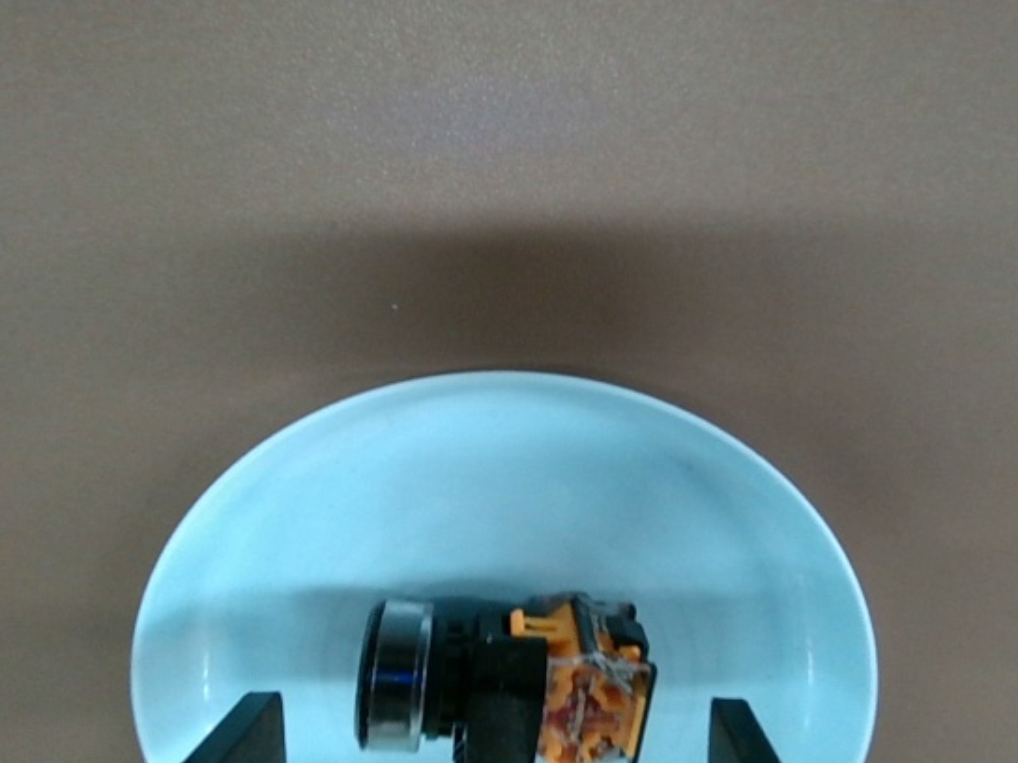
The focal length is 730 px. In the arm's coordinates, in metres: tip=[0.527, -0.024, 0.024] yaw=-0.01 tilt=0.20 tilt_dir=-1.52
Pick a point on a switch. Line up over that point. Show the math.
Switch: pixel (509, 689)
Spot straight below the gripper: (503, 715)
Offset right in the picture ≈ 0.002 m
Offset up in the picture ≈ 0.006 m
Picture right, in the arm's axes = (cos(yaw), sin(yaw)) = (cos(-0.01), sin(-0.01)) = (1.000, -0.010)
Picture up, in the arm's axes = (-sin(yaw), cos(yaw)) = (0.010, 1.000)
Move = offset right × picture right + offset up × picture up = 0.002 × (1.000, -0.010) + 0.006 × (0.010, 1.000) = (0.002, 0.006) m
New position = tip + move = (0.527, -0.024) + (0.002, 0.006) = (0.529, -0.018) m
Distance to move = √(0.002² + 0.006²) = 0.006 m
Already lined up (within 0.02 m)? 0.006 < 0.02, so yes
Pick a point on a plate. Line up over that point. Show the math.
Plate: pixel (509, 477)
Spot straight below the gripper: (503, 715)
Offset right in the picture ≈ 0.003 m
Offset up in the picture ≈ 0.047 m
Picture right, in the arm's axes = (cos(yaw), sin(yaw)) = (cos(-0.01), sin(-0.01)) = (1.000, -0.010)
Picture up, in the arm's axes = (-sin(yaw), cos(yaw)) = (0.010, 1.000)
Move = offset right × picture right + offset up × picture up = 0.003 × (1.000, -0.010) + 0.047 × (0.010, 1.000) = (0.003, 0.047) m
New position = tip + move = (0.527, -0.024) + (0.003, 0.047) = (0.530, 0.023) m
Distance to move = √(0.003² + 0.047²) = 0.047 m
Already lined up (within 0.02 m)? 0.047 ≥ 0.02, so no
